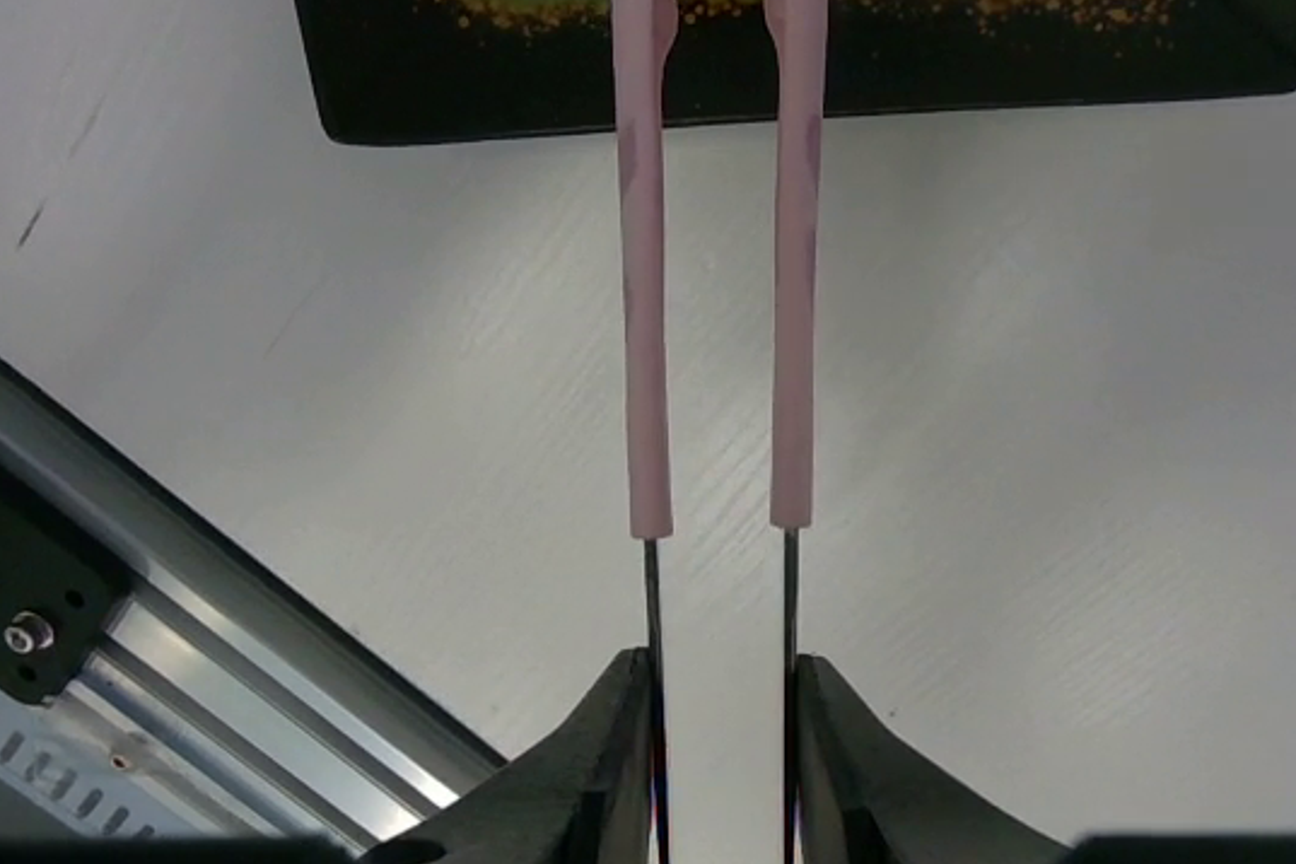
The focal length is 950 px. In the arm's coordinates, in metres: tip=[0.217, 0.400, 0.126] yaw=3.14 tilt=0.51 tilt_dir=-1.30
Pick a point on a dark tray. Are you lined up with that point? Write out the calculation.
Dark tray: at (423, 54)
Going straight down, the gripper lands at: (794, 461)
Error right in the image: about -0.078 m
Error up in the image: about 0.098 m
Image right, in the arm's axes = (cos(yaw), sin(yaw)) = (cos(3.14), sin(3.14)) = (-1.000, 0.002)
Image up, in the arm's axes = (-sin(yaw), cos(yaw)) = (-0.002, -1.000)
Move = error right * image right + error up * image up = -0.078 * (-1.000, 0.002) + 0.098 * (-0.002, -1.000) = (0.078, -0.098) m
Goal = tip + move = (0.217, 0.400) + (0.078, -0.098) = (0.295, 0.302) m
Length of the move = sqrt(0.078^2 + (-0.098)^2) = 0.125 m
Lined up (within 0.02 m)? 0.125 >= 0.02, so no
